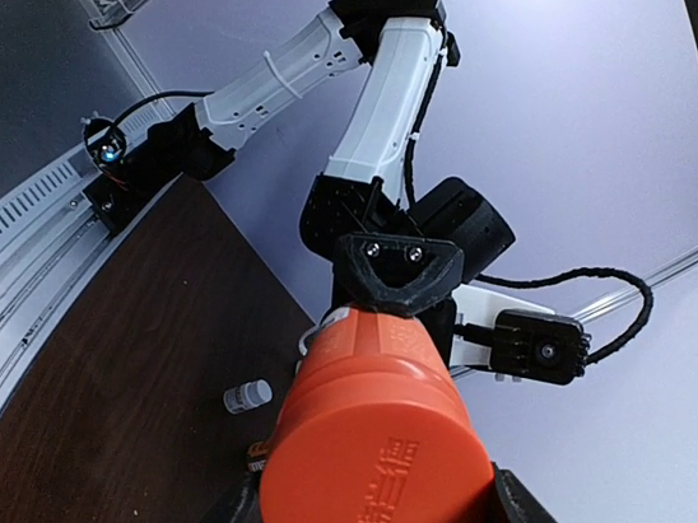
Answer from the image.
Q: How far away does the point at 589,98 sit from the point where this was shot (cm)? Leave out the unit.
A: 64.2
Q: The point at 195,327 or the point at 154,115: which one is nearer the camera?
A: point at 195,327
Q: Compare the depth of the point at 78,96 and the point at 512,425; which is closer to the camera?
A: point at 78,96
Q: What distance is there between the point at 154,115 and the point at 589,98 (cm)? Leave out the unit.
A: 73.9
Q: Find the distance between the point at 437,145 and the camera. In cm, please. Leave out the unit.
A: 70.7
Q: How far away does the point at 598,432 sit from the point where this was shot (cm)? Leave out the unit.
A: 69.3
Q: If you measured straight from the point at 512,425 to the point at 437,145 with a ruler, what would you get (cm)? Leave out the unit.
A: 58.3
